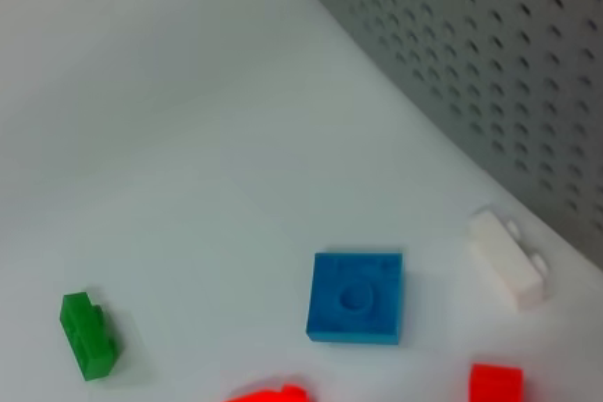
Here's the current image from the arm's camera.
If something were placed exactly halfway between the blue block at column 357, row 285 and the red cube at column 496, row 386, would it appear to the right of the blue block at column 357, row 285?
yes
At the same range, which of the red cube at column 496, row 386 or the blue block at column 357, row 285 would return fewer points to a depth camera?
the red cube
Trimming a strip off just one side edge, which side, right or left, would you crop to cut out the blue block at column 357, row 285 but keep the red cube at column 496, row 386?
left
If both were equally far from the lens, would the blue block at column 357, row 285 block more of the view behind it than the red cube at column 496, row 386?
yes
